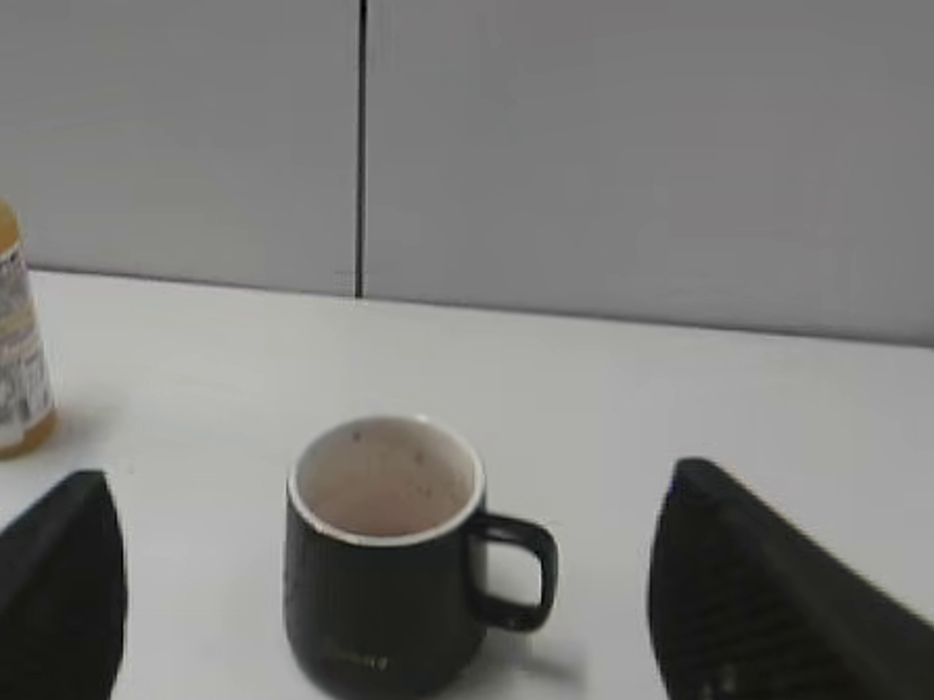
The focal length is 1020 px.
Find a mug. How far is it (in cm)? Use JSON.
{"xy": [385, 588], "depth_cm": 38.7}
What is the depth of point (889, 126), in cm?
57.3
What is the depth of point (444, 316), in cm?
66.7
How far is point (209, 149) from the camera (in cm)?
63.8
